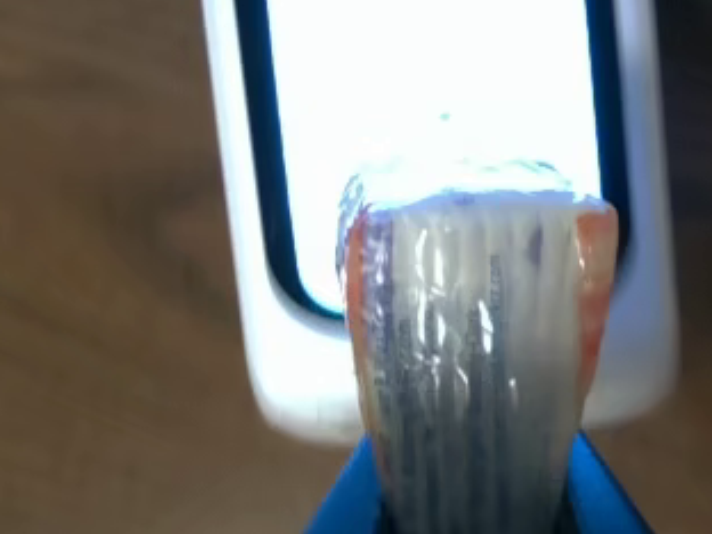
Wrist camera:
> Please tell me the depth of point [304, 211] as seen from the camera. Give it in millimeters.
150 millimeters.
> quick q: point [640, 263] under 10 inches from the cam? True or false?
True.
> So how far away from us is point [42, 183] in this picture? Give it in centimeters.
24.3 centimeters.
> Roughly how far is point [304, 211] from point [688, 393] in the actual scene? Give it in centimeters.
12.0 centimeters.
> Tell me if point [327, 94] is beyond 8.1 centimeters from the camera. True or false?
True.
